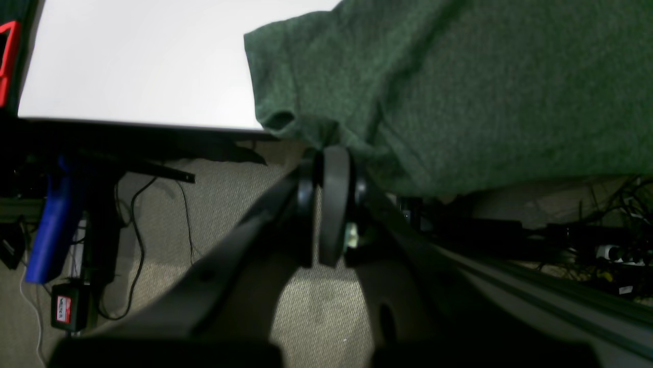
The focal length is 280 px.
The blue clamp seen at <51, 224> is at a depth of 194 millimeters.
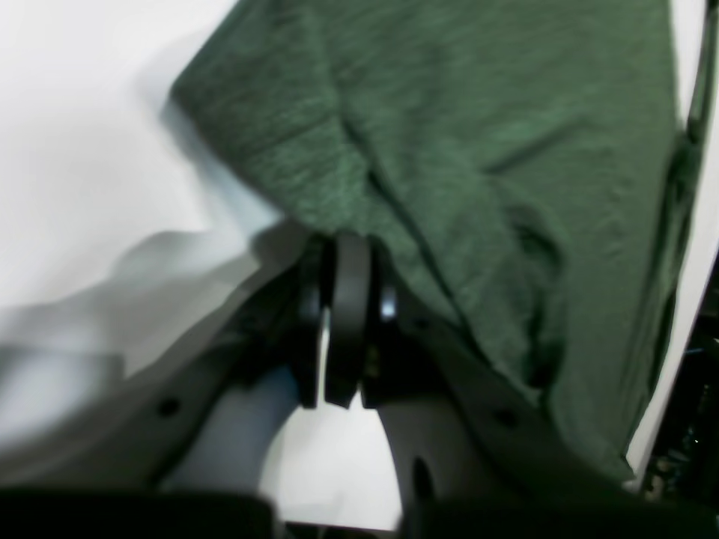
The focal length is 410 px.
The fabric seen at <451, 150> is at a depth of 167 millimeters.
